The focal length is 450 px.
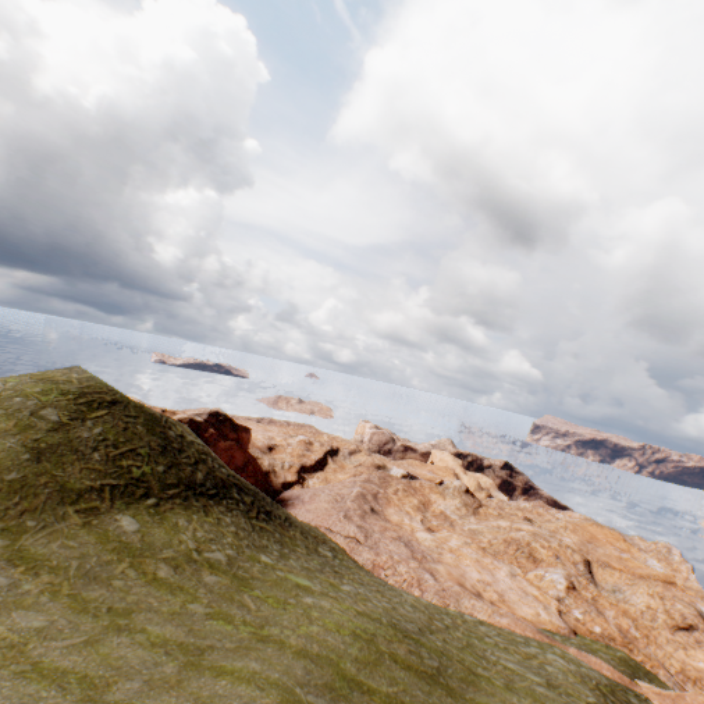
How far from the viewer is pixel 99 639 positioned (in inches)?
495

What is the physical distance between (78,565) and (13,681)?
23.5 ft

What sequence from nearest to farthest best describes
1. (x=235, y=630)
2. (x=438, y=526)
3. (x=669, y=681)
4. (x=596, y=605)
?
1. (x=235, y=630)
2. (x=669, y=681)
3. (x=596, y=605)
4. (x=438, y=526)

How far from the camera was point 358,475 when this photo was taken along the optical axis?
61.2 m

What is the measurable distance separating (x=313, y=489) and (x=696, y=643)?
3892cm

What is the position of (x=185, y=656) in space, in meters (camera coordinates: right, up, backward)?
(-4.51, -8.45, -12.56)

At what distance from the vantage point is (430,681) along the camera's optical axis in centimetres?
1528

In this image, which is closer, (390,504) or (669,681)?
(669,681)

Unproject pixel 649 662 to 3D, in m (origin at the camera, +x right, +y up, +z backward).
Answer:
(20.59, -21.69, -29.41)

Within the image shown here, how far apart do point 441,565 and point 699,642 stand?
20630 mm

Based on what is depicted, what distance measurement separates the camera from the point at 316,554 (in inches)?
1155

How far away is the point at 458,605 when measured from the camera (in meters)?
28.6

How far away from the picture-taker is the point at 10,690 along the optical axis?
937 cm

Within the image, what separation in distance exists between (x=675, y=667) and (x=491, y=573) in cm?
1400

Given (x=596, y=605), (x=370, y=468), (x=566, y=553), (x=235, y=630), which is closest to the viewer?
(x=235, y=630)

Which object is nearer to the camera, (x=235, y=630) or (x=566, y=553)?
(x=235, y=630)

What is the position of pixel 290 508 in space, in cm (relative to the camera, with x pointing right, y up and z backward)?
(-640, -1705, -4805)

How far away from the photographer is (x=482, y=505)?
58685mm

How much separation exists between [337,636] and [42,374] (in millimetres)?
22288

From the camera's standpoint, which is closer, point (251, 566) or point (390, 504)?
point (251, 566)

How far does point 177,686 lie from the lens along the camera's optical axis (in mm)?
10738

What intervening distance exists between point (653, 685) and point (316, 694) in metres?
25.9

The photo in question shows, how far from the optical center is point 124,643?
41.3ft
